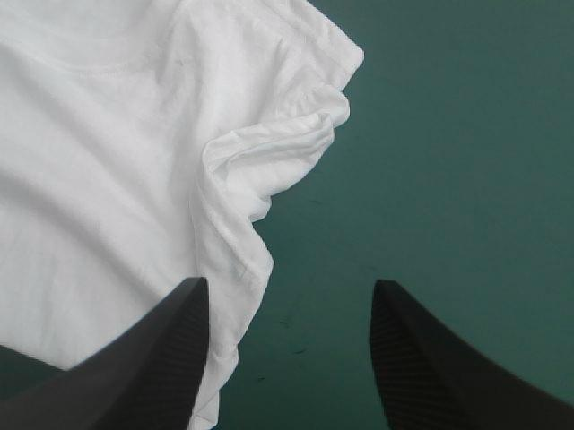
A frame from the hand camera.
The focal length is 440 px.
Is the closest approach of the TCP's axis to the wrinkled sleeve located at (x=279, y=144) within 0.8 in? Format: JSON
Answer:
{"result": true}
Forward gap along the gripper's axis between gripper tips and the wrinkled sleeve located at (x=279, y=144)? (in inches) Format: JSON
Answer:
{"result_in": 6.2}
